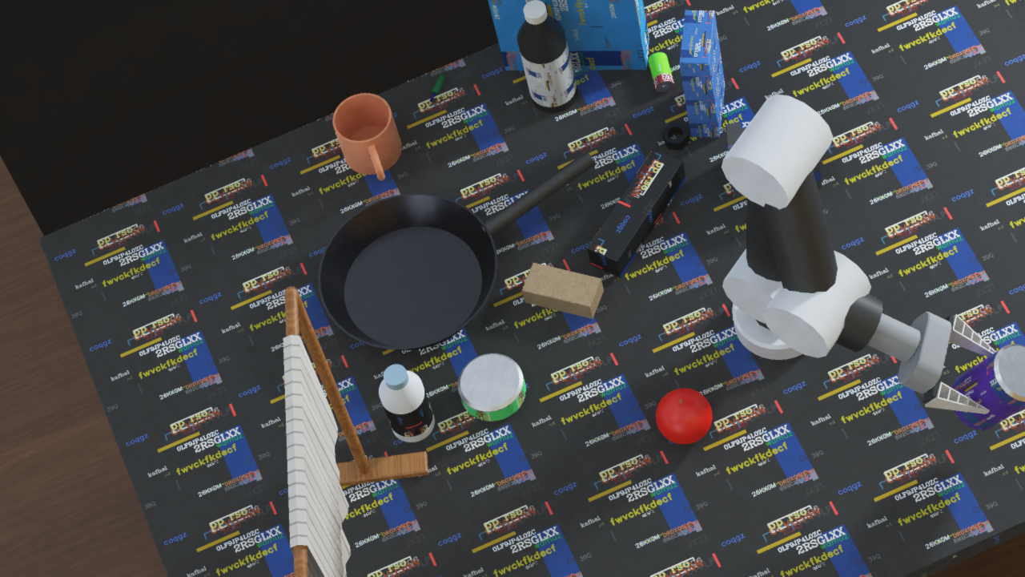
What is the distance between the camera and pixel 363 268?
3767mm

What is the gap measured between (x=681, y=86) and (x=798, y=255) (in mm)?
606

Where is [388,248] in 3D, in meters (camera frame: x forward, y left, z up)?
(3.777, 0.166, 0.054)

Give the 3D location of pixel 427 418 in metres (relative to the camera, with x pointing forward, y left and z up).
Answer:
(3.599, 0.109, -0.166)

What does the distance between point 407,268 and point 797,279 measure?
0.649 meters

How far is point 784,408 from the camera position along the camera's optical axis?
11.716 feet

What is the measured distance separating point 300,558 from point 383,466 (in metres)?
0.567

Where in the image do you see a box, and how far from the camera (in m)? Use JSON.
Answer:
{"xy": [702, 73], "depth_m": 3.669}

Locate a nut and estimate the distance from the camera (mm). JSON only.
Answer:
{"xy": [678, 142], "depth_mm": 3781}

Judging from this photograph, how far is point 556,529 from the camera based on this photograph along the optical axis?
3531 mm

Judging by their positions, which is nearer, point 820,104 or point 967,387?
point 967,387

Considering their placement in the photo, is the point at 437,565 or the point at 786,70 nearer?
the point at 437,565

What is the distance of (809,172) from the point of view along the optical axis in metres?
3.264

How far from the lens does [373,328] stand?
3716mm

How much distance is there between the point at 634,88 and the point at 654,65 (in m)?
0.043

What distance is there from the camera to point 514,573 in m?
3.508

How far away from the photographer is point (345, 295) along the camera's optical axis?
3.749m

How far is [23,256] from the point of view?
4.804m

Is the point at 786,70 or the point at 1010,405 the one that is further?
the point at 786,70
